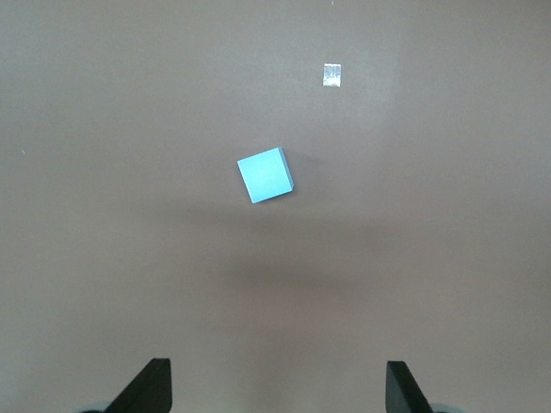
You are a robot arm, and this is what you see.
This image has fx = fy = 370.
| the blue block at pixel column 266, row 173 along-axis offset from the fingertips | 13.6 inches |
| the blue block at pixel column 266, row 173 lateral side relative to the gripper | Left |
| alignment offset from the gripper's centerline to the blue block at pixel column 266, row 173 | 1.6 inches to the left and 4.3 inches up |
